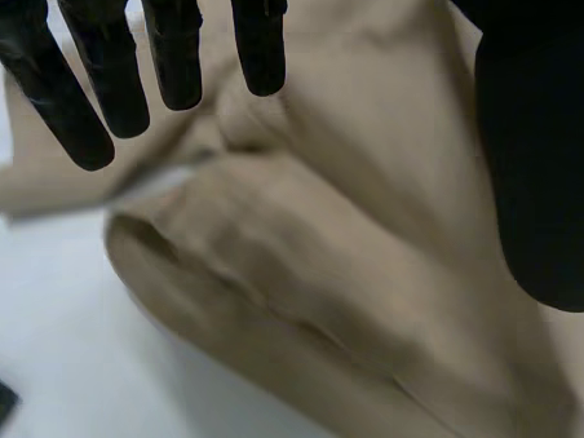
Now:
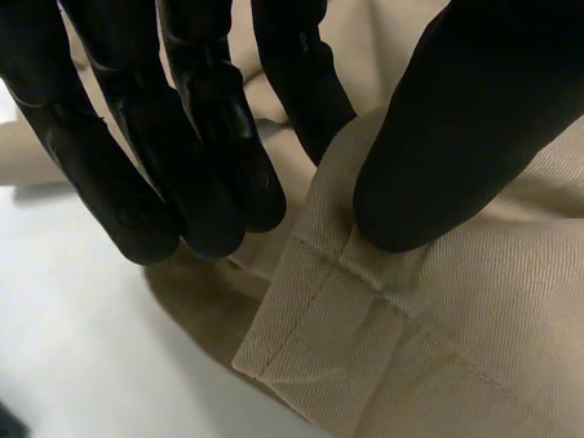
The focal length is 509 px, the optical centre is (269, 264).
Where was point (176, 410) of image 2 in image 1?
[137, 375]
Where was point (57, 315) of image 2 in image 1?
[43, 309]
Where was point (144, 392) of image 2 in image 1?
[112, 363]
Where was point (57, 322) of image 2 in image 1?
[43, 314]
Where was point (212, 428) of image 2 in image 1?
[164, 386]
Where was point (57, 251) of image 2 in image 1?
[45, 259]
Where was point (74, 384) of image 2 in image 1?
[56, 360]
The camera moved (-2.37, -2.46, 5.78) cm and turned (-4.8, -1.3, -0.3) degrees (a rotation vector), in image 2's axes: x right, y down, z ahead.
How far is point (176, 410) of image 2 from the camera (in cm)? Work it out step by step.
Same point in image 1: (137, 375)
Lens distortion: small
Corrected for the turn = (137, 375) rotated by (4.8, 1.3, 0.3) degrees = (151, 330)
Shift in y = 330 - 410 = -80 px
Pixels from centre = 330 - 264 = 66 px
Depth = (focal length × move down - pixels from centre × move ahead) / shift = (509 × (-2.46) - 66 × 5.78) / (-80) = (-1252.14 - 381.48) / (-80) = -1633.62 / (-80) = 20.4 cm
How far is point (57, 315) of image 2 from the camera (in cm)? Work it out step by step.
Same point in image 1: (43, 309)
Lens distortion: small
Corrected for the turn = (43, 309) rotated by (4.8, 1.3, 0.3) degrees = (57, 265)
Shift in y = 265 - 315 = -50 px
Pixels from centre = 265 - 264 = 1 px
Depth = (focal length × move down - pixels from centre × move ahead) / shift = (509 × (-2.46) - 1 × 5.78) / (-50) = (-1252.14 - 5.78) / (-50) = -1257.92 / (-50) = 25.2 cm
